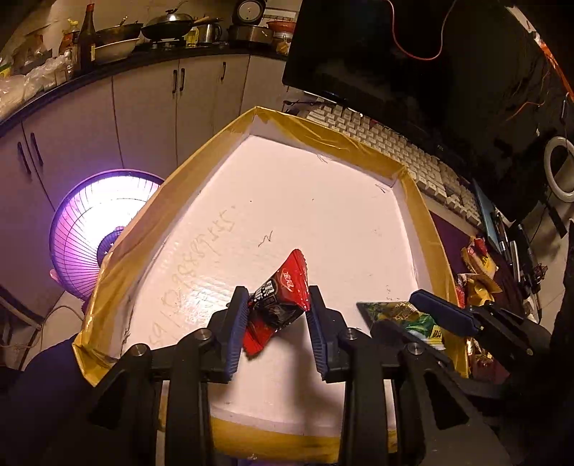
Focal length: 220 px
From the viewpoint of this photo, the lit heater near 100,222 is 394 mm away.
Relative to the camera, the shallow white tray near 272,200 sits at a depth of 204 mm.
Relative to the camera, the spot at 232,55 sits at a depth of 1042 mm.
